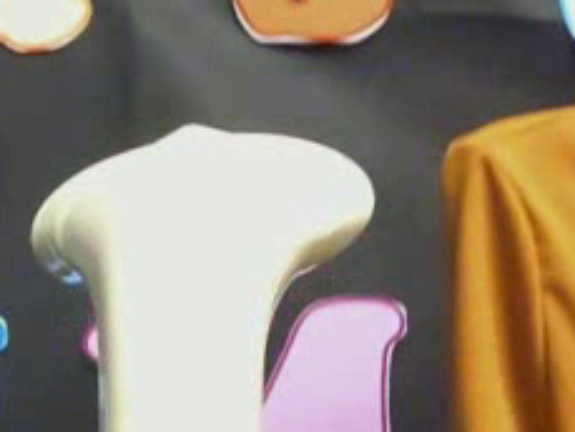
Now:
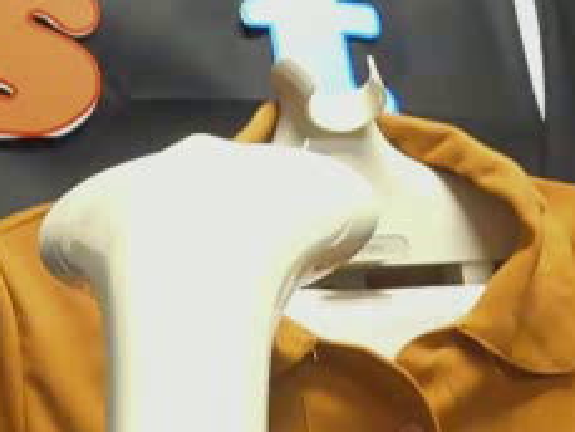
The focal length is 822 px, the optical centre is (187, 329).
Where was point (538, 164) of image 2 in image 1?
out of view
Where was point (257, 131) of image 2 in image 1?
out of view
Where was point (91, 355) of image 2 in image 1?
out of view
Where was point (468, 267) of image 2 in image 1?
out of view
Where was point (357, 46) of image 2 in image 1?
out of view
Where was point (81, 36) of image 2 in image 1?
out of view
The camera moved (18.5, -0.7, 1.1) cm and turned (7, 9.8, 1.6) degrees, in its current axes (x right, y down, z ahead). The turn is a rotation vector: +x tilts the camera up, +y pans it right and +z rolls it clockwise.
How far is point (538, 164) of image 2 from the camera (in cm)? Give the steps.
Match in image 1: out of view, so can't triangulate
Depth ≈ 114.6 cm
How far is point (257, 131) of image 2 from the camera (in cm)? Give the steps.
Match in image 1: out of view, so can't triangulate
Depth ≈ 44.5 cm
